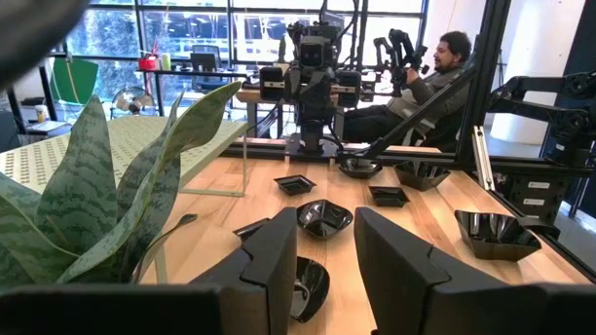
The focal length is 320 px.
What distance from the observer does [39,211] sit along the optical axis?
166mm

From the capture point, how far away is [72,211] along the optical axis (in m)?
0.17

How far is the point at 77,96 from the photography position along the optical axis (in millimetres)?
4436

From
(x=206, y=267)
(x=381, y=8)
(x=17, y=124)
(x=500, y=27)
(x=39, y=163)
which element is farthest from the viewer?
(x=381, y=8)

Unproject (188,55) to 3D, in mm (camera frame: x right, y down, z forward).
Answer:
(-1526, -1567, 4388)

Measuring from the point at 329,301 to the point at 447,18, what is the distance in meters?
4.34

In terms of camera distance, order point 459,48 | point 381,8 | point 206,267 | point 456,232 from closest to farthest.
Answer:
point 206,267, point 456,232, point 459,48, point 381,8

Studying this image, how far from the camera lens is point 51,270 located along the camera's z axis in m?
0.16

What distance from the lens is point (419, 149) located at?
86.2 centimetres

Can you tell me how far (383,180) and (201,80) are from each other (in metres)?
4.27

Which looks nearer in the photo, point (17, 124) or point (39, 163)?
point (39, 163)

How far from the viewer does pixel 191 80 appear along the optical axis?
4443mm

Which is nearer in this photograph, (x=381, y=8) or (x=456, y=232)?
(x=456, y=232)

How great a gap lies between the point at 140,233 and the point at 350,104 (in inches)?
18.95

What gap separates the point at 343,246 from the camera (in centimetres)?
43.1

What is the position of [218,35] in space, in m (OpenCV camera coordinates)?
(-1.090, -1.813, 4.329)

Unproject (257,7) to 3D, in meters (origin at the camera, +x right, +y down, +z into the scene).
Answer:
(-0.539, -2.141, 4.205)

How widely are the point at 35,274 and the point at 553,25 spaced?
454.6 cm

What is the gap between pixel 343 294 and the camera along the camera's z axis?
0.34 m

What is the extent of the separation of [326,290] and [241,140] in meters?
0.60

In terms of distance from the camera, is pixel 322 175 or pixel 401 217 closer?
pixel 401 217

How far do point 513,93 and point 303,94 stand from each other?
2.120ft

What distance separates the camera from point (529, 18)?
3473 millimetres
